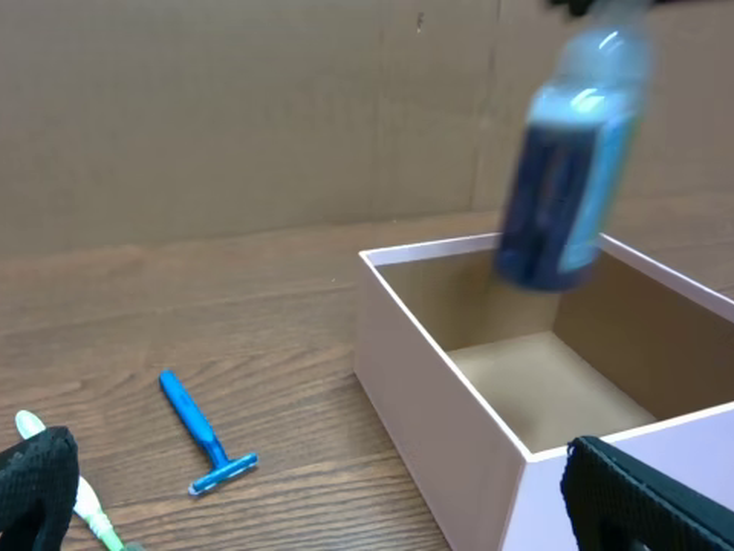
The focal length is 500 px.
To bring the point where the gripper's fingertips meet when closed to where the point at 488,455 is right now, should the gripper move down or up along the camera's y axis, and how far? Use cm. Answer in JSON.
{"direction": "down", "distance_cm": 4.4}

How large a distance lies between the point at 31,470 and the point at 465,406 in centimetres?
19.1

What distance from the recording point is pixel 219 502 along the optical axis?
278 mm

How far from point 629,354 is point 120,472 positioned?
357mm

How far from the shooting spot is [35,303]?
0.45 m

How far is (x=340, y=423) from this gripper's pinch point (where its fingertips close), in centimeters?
25.3

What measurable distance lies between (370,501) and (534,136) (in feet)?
0.72

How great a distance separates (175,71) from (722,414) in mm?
527

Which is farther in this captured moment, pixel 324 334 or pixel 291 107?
pixel 291 107

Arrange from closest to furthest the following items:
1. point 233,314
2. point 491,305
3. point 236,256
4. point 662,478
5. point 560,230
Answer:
1. point 662,478
2. point 560,230
3. point 491,305
4. point 233,314
5. point 236,256

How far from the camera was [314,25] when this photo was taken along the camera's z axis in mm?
527

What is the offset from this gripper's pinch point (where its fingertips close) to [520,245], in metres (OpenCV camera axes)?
(0.093, -0.051, 0.188)

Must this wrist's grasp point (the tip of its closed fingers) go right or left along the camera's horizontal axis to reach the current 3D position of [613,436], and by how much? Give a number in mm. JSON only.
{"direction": "right", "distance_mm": 108}

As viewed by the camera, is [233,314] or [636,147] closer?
[233,314]

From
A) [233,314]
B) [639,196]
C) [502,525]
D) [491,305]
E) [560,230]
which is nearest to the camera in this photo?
[502,525]

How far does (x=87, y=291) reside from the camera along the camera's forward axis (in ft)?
1.55

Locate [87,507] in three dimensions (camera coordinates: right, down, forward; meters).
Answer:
(-0.152, 0.127, 0.257)

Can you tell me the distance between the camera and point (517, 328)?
0.43 meters

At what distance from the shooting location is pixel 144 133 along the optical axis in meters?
0.52

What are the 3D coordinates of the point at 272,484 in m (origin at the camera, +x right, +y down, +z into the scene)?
(-0.056, 0.124, 0.291)

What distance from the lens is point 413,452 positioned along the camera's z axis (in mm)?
300

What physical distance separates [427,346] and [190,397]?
0.19m

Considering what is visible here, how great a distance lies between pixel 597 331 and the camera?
1.312 feet

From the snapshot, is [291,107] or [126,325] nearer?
[126,325]

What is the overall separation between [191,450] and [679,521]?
0.29 m

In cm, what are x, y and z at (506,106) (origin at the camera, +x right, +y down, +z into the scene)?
(17.5, -21.4, 64.3)

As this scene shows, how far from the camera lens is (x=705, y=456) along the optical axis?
241 millimetres
